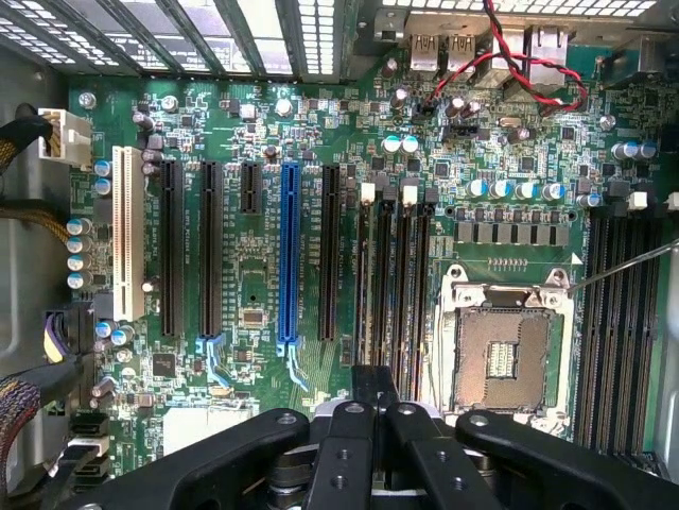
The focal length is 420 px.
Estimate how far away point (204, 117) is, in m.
0.215
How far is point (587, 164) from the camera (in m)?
0.221
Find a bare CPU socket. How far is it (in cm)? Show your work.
Pixel: (508, 356)
Endpoints: (459, 356), (544, 361)
Size in the image = √((544 − 459)² + (361 − 356)²) = 85 px
Actual size ≈ 4.7 cm
Distance = focal length × actual size ÷ size in the image = 420 × 4.7 ÷ 85 = 23.2 cm
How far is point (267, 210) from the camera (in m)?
0.220
